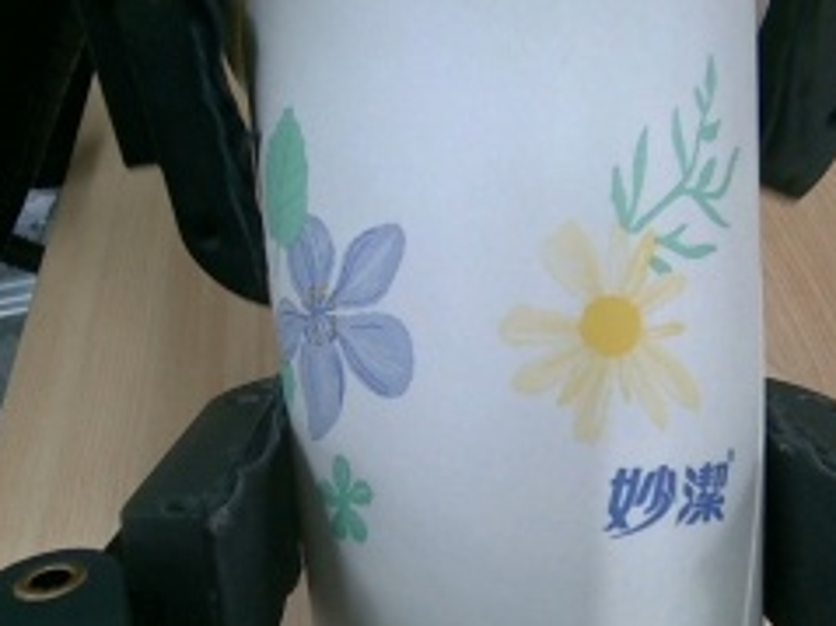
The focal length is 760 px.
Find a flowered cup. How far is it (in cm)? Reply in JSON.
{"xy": [508, 120], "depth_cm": 6.5}
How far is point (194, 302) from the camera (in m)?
0.285
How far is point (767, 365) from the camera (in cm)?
23.6
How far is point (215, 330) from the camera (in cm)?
27.4
